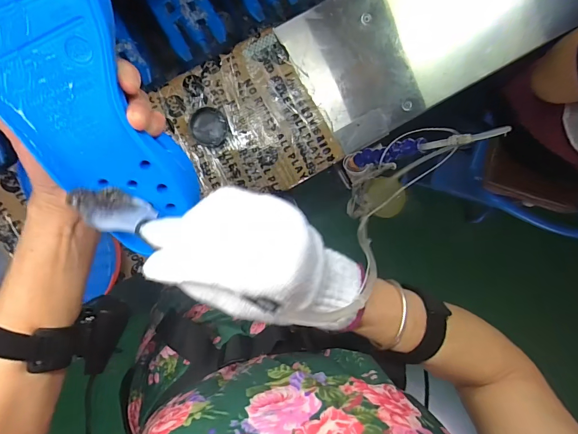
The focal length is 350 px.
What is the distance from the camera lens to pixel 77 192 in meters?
0.247

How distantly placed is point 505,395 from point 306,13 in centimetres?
58.0

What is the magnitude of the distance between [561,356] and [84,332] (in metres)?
1.227

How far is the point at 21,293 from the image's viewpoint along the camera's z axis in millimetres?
273

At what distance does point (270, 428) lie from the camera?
0.200 meters

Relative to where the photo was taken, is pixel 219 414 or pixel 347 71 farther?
pixel 347 71

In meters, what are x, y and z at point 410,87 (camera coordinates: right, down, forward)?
(0.206, -0.220, 0.593)

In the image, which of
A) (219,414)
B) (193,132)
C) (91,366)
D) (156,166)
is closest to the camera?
(219,414)

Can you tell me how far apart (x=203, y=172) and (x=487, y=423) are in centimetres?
49.0

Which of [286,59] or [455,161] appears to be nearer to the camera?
[286,59]

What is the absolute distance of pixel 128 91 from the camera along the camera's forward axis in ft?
0.745

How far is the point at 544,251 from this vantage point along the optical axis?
964 mm

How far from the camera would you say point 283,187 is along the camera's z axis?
0.596m

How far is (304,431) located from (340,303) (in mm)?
90

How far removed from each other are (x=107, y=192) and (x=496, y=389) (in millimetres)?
354

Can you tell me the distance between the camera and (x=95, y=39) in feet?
0.705

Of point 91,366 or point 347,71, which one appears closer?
point 91,366

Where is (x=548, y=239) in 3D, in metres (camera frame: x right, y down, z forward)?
(0.728, 0.062, 0.977)

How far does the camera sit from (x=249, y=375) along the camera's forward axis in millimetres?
256

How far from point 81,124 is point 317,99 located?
41.8 cm

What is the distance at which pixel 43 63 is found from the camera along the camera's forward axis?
218 mm

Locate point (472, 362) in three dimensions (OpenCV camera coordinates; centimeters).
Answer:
(16.3, 12.9, 31.0)

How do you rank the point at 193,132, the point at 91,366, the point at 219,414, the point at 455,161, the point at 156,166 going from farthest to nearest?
the point at 455,161, the point at 193,132, the point at 91,366, the point at 156,166, the point at 219,414
